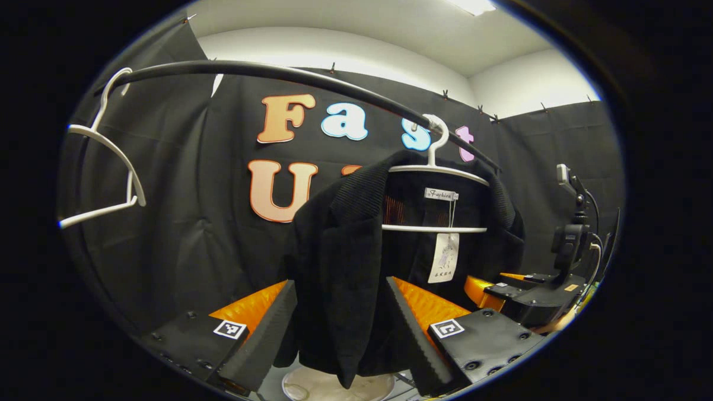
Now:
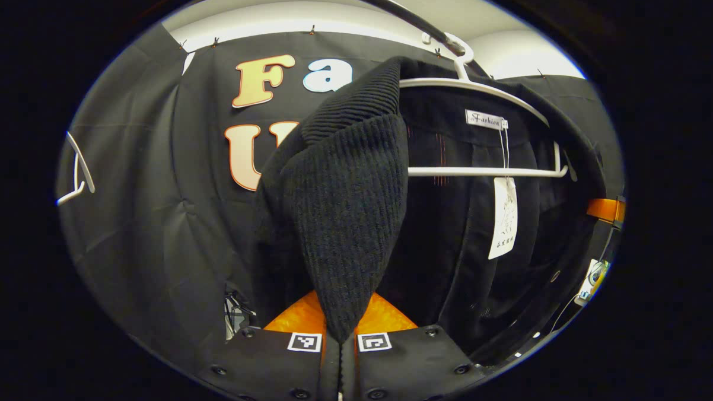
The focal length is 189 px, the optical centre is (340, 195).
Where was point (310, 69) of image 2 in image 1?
[328, 113]
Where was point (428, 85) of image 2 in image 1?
[406, 170]
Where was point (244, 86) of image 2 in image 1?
[269, 122]
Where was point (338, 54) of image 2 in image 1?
[354, 97]
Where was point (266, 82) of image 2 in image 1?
[289, 121]
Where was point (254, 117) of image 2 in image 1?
[276, 154]
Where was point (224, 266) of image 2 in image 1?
[230, 281]
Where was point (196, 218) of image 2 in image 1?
[212, 236]
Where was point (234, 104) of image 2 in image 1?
[259, 139]
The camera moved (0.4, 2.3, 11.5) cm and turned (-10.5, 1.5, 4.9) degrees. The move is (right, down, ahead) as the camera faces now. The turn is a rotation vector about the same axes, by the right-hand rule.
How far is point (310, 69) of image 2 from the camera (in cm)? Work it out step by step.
Match in image 1: (328, 113)
Lens distortion: too large to triangulate
Depth by eye ≈ 67.2 cm
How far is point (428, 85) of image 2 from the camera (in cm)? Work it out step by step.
Match in image 1: (406, 170)
Lens distortion: too large to triangulate
Depth by eye ≈ 13.1 cm
